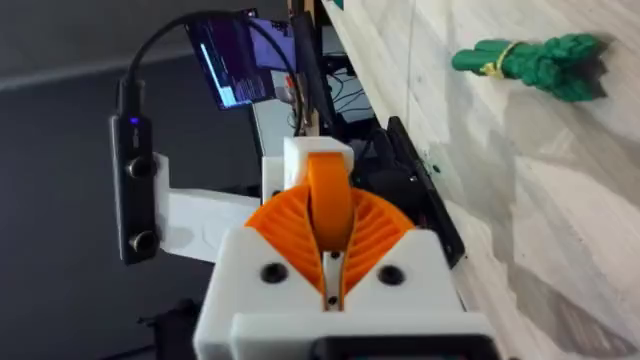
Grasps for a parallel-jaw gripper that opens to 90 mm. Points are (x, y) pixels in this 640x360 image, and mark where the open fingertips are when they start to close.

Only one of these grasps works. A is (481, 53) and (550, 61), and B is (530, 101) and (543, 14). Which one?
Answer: B

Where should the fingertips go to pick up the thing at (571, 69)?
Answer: [[521, 93], [529, 22]]

